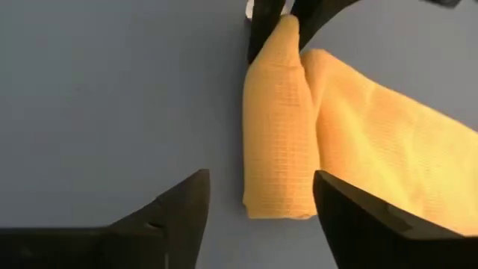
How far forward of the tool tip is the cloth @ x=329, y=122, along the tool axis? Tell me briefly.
93 mm.
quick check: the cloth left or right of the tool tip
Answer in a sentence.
I'd say right.
